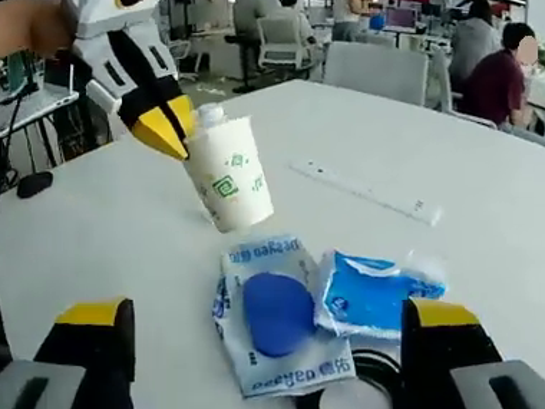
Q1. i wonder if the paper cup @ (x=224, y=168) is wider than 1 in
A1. yes

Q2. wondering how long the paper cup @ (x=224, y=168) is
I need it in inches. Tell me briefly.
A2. Maybe 3.4 in.

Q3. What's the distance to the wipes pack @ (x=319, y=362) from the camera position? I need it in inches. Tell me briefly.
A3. Maybe 9.4 in.

